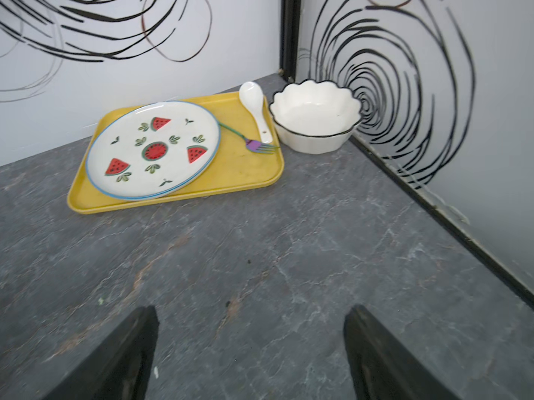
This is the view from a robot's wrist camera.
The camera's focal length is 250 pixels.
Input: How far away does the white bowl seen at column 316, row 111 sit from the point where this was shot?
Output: Approximately 43.3 centimeters
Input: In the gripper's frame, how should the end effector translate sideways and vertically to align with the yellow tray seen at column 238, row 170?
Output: Left by 1.9 centimeters, then down by 7.2 centimeters
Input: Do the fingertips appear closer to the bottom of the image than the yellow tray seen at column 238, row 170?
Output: Yes
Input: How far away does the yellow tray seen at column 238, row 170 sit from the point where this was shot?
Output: Approximately 36.9 centimeters
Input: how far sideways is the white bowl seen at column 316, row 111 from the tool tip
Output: Right by 11.0 centimeters
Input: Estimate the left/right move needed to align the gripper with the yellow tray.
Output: Left by 1.9 centimeters
